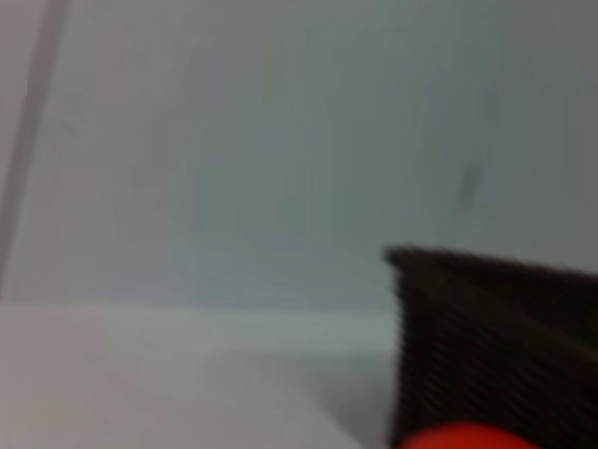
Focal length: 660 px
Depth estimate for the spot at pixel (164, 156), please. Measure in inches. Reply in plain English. Around 20.1 inches.
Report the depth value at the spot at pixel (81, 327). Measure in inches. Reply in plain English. I'd estimate 19.4 inches.
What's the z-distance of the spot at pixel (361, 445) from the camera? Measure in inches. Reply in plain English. Roughly 16.9 inches from the viewpoint.
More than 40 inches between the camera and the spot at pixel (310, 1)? No.
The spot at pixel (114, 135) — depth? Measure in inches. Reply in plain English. Roughly 19.2 inches.
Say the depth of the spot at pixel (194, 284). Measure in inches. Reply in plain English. I'd say 22.1 inches.
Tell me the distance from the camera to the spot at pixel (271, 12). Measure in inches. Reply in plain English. That's 19.9 inches.
